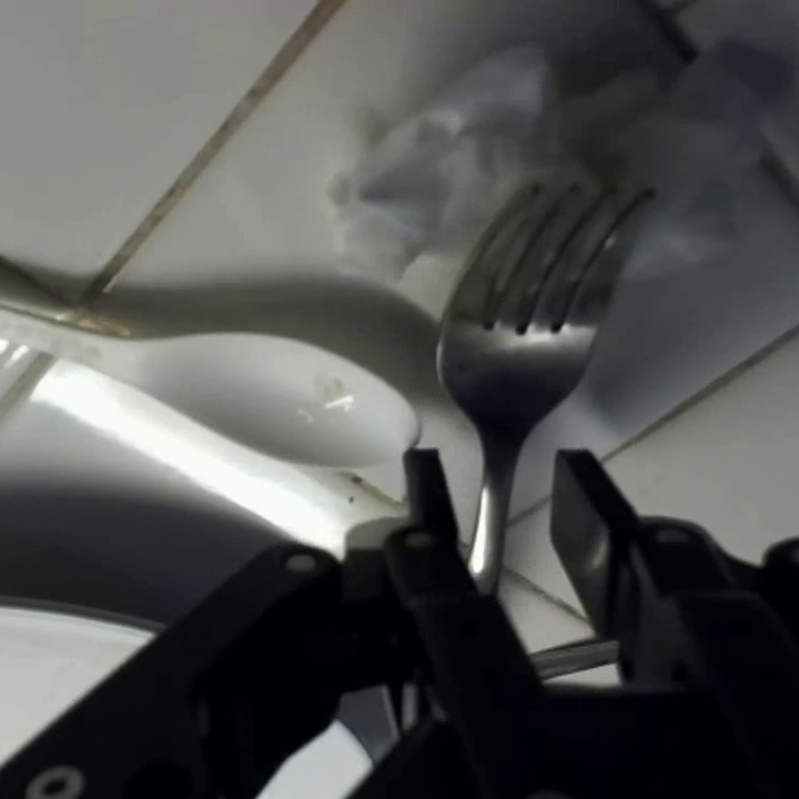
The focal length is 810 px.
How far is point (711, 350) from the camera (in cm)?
16.5
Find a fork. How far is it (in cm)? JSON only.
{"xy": [531, 297], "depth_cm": 14.0}
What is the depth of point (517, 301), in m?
0.140
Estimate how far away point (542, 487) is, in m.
0.189
